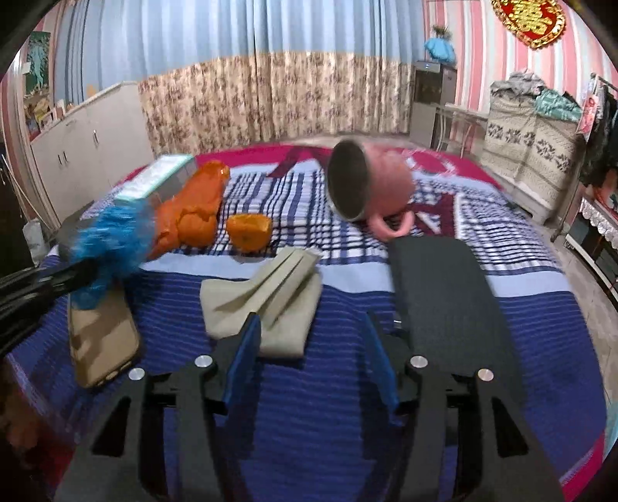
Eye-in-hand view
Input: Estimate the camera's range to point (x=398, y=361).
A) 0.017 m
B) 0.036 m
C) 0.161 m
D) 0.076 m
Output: D) 0.076 m
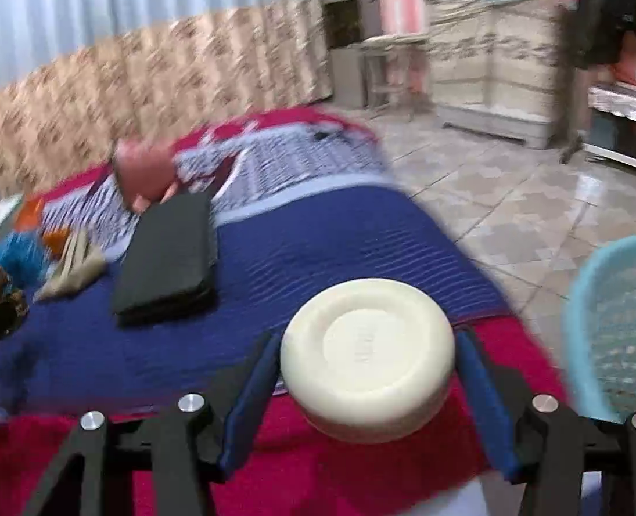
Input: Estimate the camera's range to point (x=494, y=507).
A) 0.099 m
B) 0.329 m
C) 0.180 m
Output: A) 0.099 m
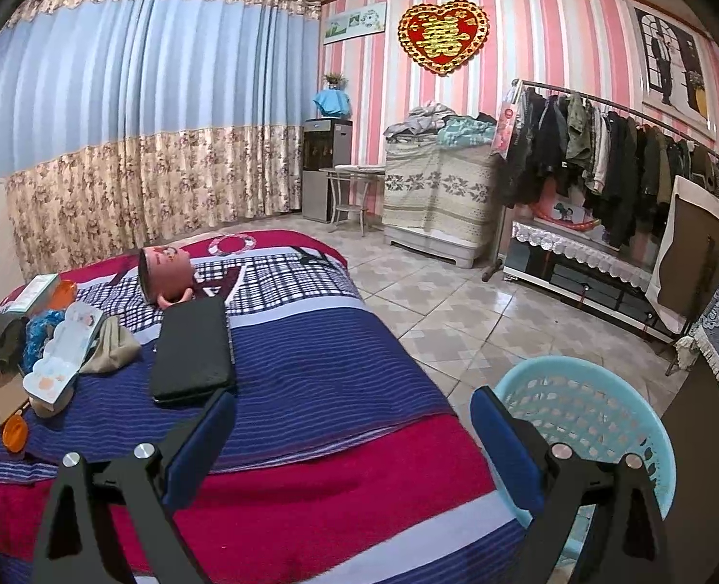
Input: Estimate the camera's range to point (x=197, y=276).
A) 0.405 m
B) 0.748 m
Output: A) 0.405 m
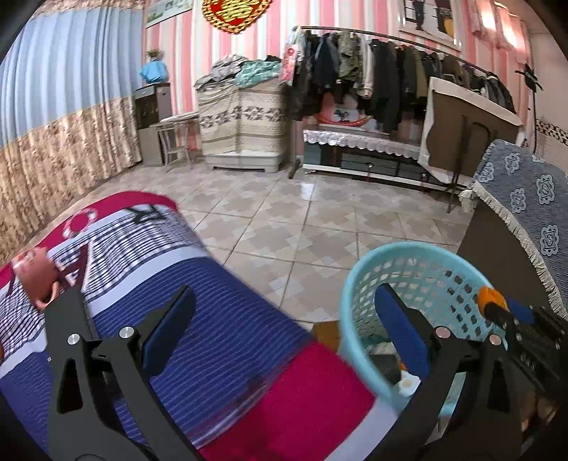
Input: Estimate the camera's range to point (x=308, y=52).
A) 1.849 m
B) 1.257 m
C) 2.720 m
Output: B) 1.257 m
